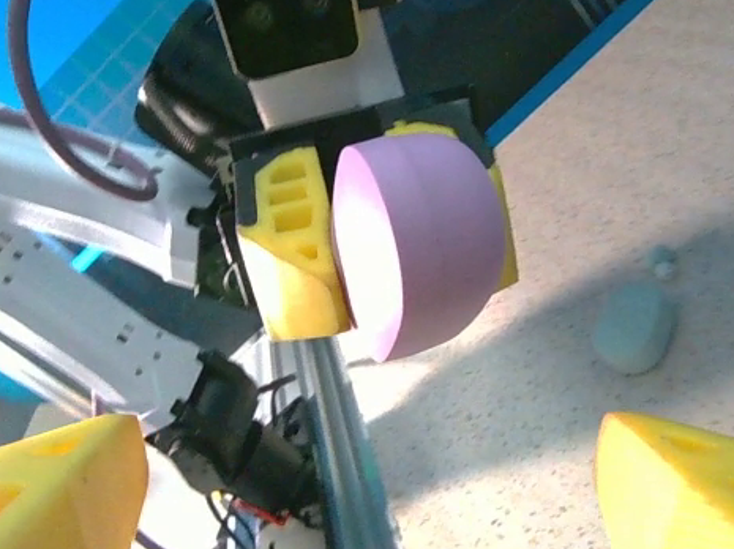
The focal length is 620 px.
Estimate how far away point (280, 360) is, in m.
0.72
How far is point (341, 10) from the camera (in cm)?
19.1
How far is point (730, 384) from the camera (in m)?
0.34
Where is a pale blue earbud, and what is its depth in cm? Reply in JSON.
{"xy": [635, 325], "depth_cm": 38.0}
